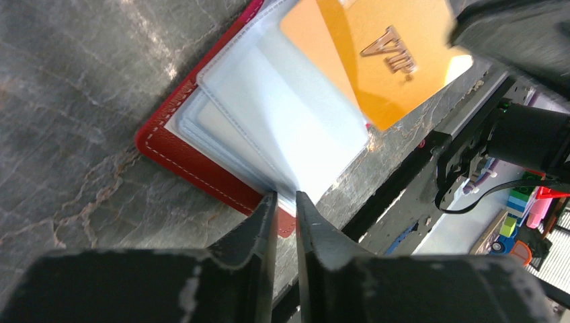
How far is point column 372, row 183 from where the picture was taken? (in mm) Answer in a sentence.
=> I'd estimate 219 millimetres.
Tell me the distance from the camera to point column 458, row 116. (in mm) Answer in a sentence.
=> I'd estimate 287 millimetres.
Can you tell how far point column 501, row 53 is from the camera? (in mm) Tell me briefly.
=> Approximately 125 millimetres.
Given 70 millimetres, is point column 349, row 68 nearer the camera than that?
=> no
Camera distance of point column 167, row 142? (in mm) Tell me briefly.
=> Somewhere near 105 millimetres.
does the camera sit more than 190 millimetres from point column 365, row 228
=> yes
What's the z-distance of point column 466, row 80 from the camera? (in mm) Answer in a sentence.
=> That's 259 millimetres.
